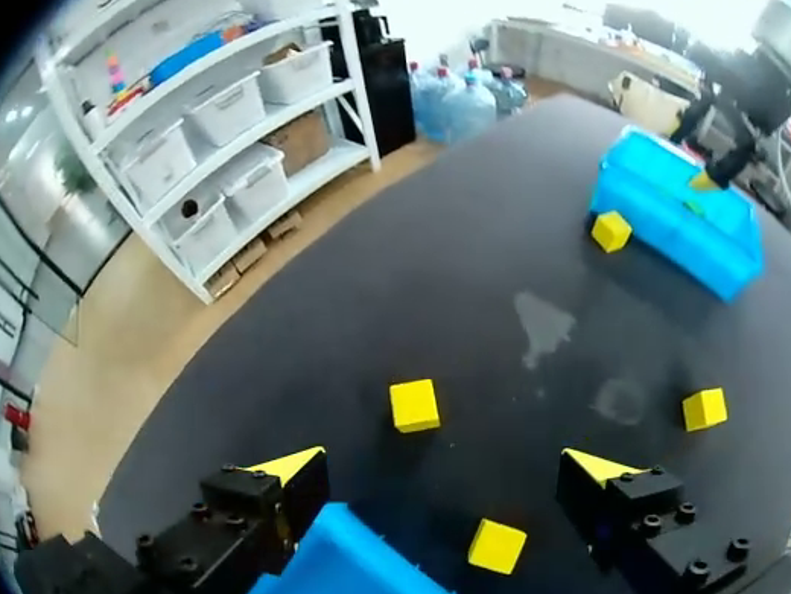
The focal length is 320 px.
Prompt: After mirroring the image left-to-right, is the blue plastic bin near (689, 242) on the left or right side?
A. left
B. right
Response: A. left

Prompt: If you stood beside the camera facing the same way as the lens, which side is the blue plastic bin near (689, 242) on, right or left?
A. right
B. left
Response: A. right

